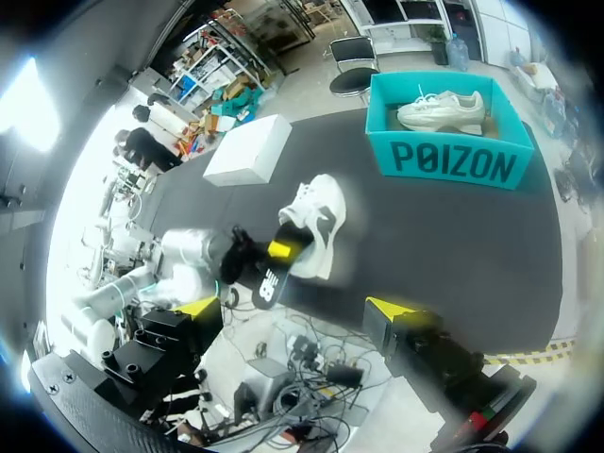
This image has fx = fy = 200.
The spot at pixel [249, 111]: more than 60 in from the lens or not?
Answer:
Yes.
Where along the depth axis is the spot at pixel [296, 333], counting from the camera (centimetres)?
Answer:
114.4
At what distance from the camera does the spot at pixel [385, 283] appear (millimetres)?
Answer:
397
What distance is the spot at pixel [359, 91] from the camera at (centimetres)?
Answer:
99.5
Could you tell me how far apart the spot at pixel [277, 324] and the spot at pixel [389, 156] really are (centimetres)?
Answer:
125.2
